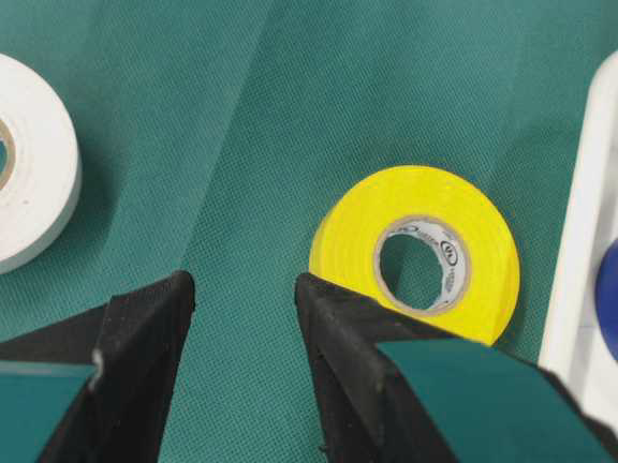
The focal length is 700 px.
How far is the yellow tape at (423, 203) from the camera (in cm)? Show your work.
Actual size ≈ 7.2 cm
Edges: (334, 206), (519, 280)
Size in the image = sqrt((519 - 334)^2 + (280 - 206)^2) = 199 px
Distance = focal length * actual size / size in the image = 700 * 7.2 / 199 = 25.3 cm
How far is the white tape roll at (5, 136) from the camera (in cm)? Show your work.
Actual size ≈ 7.2 cm
Edges: (5, 56), (5, 271)
Size in the image = 271 - 56 = 215 px
Distance = focal length * actual size / size in the image = 700 * 7.2 / 215 = 23.4 cm
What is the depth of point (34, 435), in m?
0.078
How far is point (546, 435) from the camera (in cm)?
7.8
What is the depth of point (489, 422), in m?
0.079
